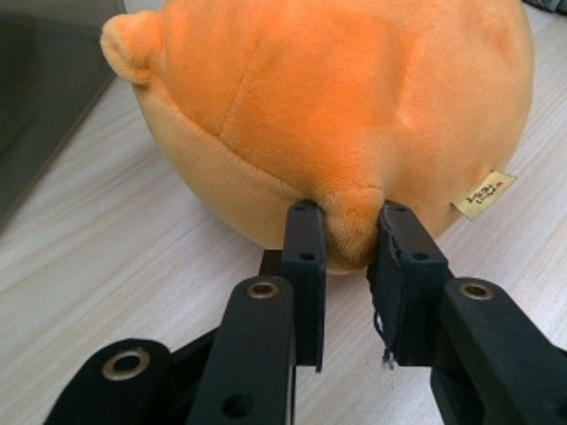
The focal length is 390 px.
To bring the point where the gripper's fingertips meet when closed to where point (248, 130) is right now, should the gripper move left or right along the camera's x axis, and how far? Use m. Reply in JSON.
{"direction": "left", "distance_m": 0.029}

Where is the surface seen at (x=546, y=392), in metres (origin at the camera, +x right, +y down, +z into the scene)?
(0.033, 0.023, 0.045)

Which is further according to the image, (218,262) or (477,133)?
(218,262)

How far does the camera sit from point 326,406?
138 mm

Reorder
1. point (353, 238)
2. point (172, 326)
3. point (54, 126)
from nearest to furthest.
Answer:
point (353, 238) < point (172, 326) < point (54, 126)

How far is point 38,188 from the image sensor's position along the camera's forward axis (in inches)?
7.50

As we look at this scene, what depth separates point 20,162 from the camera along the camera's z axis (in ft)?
0.635

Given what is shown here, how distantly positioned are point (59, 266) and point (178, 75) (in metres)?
0.111

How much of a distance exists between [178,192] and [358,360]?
4.38 inches

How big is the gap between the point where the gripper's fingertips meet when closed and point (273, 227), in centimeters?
2.2

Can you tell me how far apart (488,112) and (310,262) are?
85mm

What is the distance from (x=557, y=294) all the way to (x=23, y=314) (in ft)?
0.721

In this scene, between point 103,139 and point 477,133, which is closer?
point 477,133

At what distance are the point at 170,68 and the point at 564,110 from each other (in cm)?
22.3

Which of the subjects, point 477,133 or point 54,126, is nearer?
point 477,133

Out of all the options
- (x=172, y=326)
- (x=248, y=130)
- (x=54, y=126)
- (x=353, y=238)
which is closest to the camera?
(x=353, y=238)

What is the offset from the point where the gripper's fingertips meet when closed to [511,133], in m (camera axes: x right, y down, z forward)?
(0.056, -0.033, 0.007)

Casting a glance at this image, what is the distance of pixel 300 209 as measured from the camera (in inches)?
3.75

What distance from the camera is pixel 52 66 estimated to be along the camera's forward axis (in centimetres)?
20.1

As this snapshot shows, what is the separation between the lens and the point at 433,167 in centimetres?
10.1

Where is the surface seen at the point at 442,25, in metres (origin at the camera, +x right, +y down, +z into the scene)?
(0.047, -0.055, 0.110)

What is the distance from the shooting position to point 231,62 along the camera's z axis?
115mm

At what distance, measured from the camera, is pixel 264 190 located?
0.105 meters

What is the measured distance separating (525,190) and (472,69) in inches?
3.95

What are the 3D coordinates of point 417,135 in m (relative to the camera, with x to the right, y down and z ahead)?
(0.040, -0.023, 0.112)

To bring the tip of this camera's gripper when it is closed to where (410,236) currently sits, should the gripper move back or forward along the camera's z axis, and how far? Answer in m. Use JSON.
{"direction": "back", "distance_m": 0.031}

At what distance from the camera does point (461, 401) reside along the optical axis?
0.210 ft
